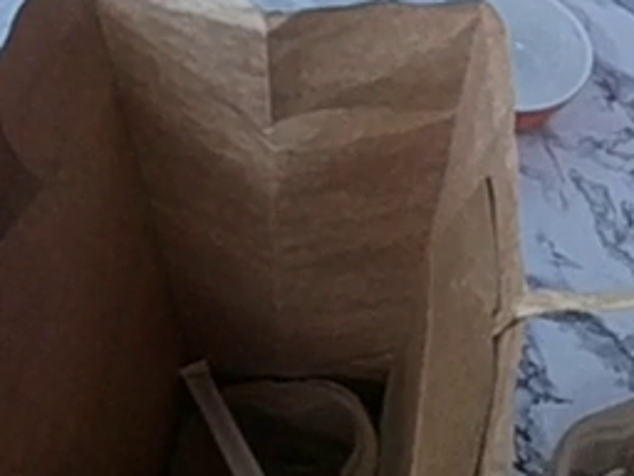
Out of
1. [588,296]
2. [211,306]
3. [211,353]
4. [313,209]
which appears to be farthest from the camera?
[588,296]

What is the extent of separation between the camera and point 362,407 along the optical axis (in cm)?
43.1

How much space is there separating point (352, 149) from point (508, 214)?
85mm

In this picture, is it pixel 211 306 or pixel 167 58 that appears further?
pixel 211 306

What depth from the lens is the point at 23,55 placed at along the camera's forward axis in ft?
0.709

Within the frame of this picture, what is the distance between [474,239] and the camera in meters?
0.201

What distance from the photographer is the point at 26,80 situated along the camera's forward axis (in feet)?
0.722

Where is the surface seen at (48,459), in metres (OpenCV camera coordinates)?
(-0.087, 0.075, 0.268)

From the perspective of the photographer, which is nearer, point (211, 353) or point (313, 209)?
point (313, 209)

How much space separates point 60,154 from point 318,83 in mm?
80

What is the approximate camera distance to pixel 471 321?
19.3cm

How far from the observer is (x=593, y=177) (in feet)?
1.846

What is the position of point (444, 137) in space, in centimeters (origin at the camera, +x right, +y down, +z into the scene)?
(3.9, -3.0, 26.1)

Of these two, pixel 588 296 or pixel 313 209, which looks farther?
pixel 588 296

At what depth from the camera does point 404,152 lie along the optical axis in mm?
267

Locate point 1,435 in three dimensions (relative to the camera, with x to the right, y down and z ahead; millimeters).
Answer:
(-89, 58, 230)

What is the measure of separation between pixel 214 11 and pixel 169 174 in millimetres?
91

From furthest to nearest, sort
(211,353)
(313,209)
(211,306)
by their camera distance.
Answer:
(211,353)
(211,306)
(313,209)

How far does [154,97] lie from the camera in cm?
26.2

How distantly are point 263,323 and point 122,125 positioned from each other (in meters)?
0.135

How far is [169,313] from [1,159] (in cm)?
18.5

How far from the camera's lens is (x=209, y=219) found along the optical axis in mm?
314

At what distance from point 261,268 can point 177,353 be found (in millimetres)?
104
